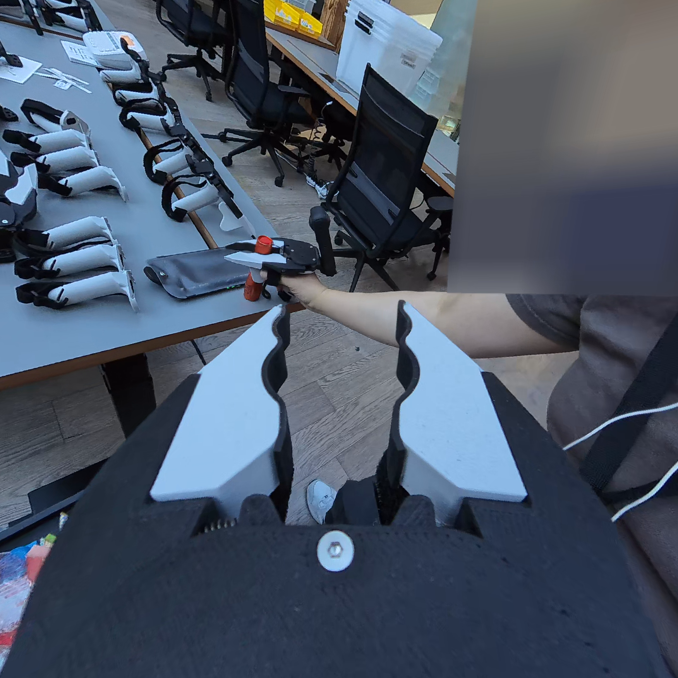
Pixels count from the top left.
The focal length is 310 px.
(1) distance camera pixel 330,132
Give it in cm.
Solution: 242.3 cm
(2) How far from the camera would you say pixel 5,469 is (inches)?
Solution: 35.9 in
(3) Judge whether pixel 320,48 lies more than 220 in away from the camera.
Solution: no
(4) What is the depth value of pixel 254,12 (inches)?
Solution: 64.8 in
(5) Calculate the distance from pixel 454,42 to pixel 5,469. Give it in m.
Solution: 4.781 m
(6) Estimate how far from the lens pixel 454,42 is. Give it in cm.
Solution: 325.2 cm
